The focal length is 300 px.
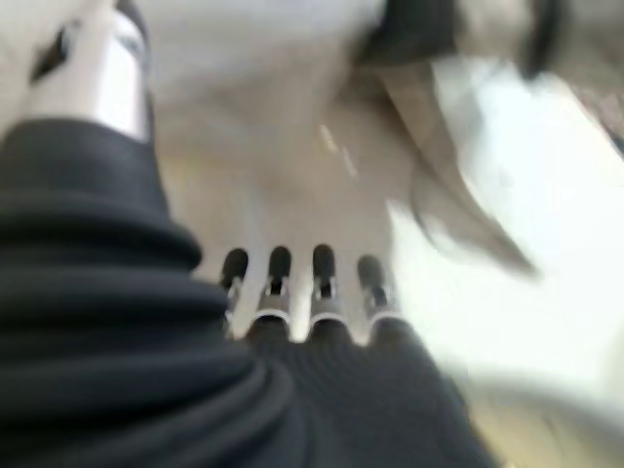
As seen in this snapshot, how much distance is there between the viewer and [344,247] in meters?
0.345

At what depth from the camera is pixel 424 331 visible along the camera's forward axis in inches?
14.44

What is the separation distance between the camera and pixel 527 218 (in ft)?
1.285

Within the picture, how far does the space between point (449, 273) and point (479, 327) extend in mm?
72

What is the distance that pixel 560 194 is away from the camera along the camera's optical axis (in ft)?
1.364

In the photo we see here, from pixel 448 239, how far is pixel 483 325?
0.110 metres

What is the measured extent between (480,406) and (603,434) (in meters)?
0.176

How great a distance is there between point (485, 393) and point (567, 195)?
279mm

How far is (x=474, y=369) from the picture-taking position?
1.203ft

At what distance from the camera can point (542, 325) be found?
39.2 centimetres

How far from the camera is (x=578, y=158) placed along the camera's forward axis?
0.432 metres

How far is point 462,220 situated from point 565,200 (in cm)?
15.8

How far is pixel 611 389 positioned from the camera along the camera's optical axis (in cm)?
39.9

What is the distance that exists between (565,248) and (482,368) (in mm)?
197

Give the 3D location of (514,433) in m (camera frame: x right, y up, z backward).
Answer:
(0.255, -0.253, -0.360)

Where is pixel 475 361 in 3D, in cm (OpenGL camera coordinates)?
(21.6, -17.5, -36.9)

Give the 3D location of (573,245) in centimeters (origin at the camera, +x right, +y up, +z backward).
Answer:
(37.3, -4.3, -41.7)

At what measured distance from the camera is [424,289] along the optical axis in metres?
0.372
